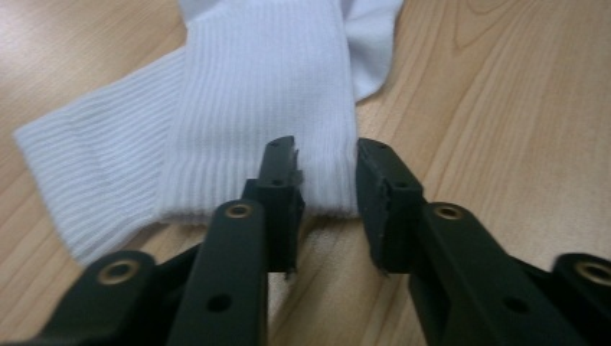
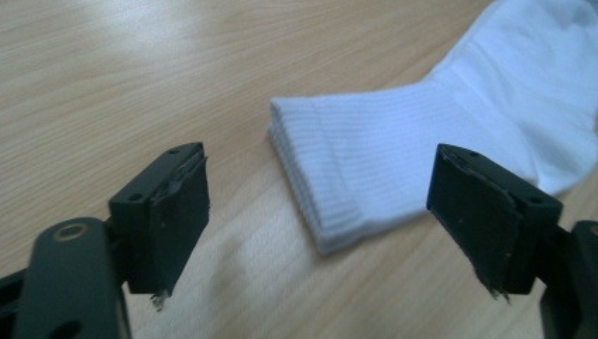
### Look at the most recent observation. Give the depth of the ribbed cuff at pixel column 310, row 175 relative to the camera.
I'd say 14.0 cm.

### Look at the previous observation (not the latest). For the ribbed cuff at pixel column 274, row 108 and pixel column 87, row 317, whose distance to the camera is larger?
The ribbed cuff at pixel column 274, row 108 is further away.

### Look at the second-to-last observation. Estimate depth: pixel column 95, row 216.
About 9.7 cm from the camera.

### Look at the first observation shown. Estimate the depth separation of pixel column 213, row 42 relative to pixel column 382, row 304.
About 4.1 cm further away.

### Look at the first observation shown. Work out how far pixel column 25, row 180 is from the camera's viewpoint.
Roughly 12.3 cm.

